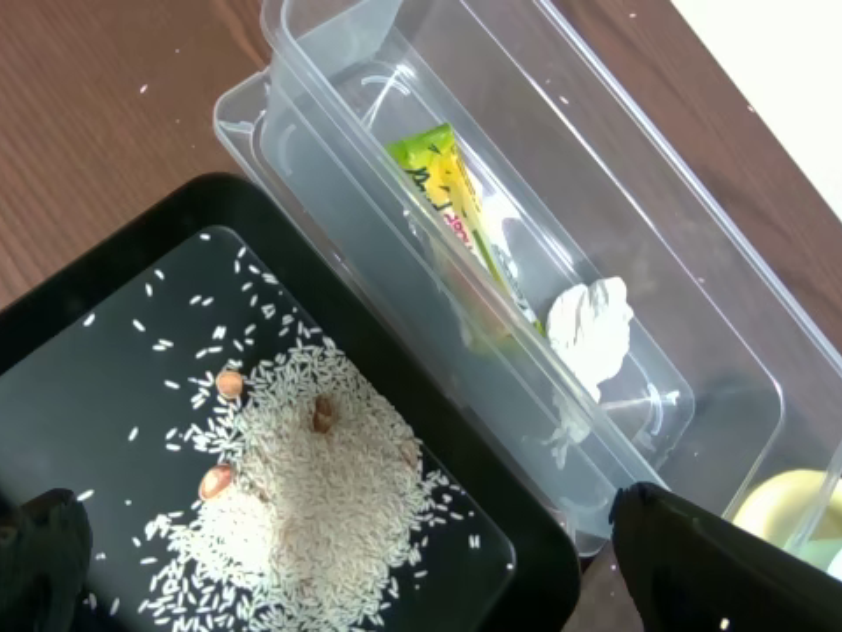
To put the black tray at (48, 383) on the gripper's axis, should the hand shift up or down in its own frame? Down
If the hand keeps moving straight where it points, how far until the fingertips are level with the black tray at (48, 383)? Roughly 15.2 cm
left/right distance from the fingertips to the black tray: 13.9 cm to the left
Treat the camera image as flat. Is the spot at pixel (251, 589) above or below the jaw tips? Below
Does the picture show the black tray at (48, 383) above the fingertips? Yes
